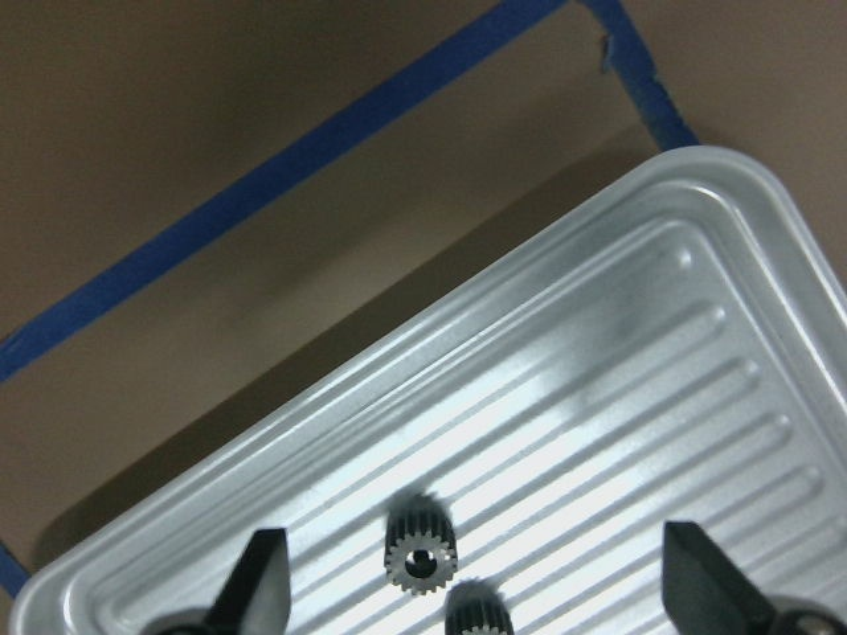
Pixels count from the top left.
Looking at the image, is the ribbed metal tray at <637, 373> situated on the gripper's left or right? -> Right.
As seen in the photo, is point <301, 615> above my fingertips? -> No.
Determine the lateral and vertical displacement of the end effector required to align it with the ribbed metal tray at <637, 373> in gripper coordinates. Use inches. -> 1.9 in right, 1.6 in up.
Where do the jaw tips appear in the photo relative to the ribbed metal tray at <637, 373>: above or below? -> Below.
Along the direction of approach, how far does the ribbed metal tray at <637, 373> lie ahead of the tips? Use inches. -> 0.9 in.
